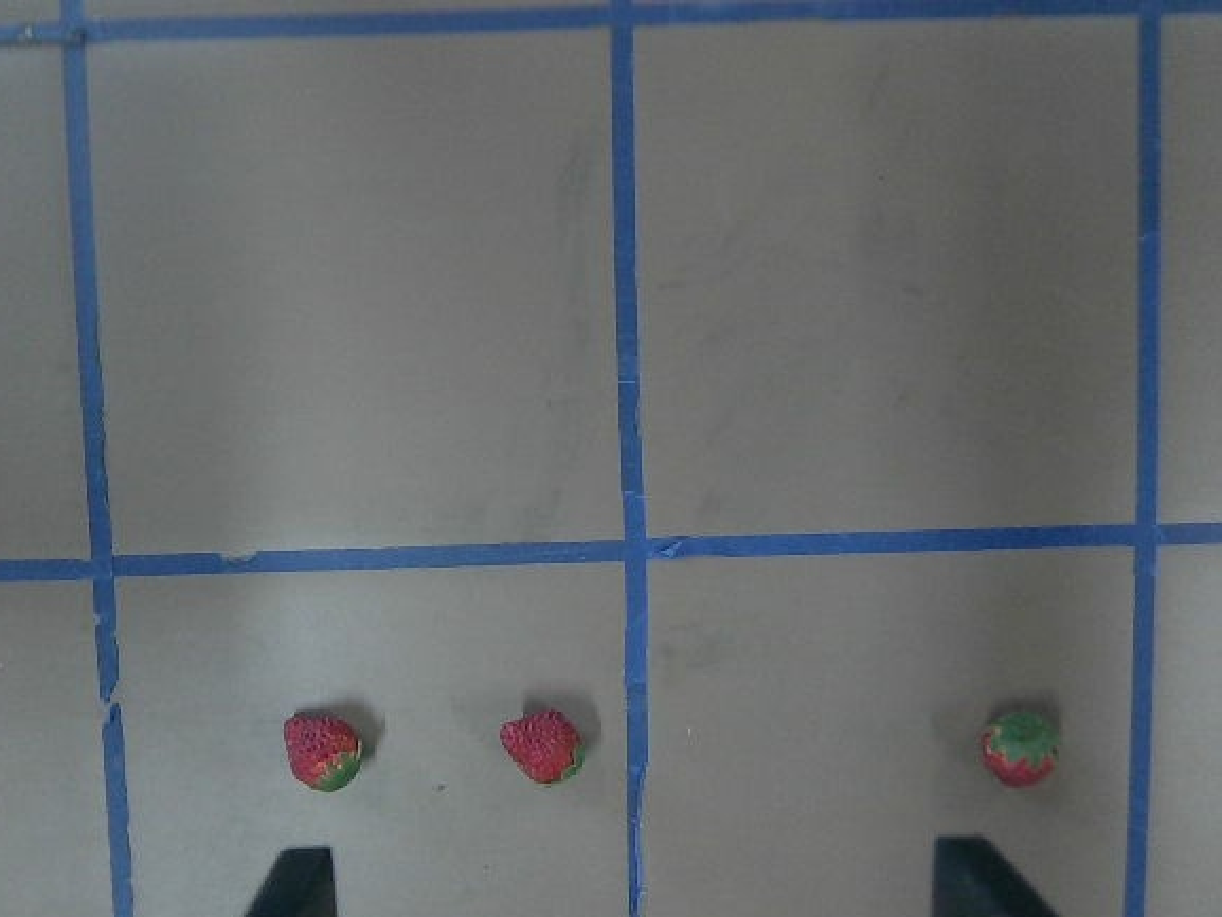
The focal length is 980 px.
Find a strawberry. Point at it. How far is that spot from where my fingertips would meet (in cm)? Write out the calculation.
Where the fingertips would meet: pixel (628, 865), depth ≈ 16.0 cm
Strawberry: pixel (543, 742), depth ≈ 42.9 cm
Forward = object depth - fingertip depth = 42.9 - 16.0 = 26.9 cm
Right of the fingertips ≈ -1.7 cm
Down from the fingertips ≈ 4.3 cm
Total distance = √(forward² + right² + down²) = √(26.9² + (-1.7)² + 4.3²) = 27.3 cm
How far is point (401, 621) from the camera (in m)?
0.452
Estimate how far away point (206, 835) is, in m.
0.459
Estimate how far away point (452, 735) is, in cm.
45.7
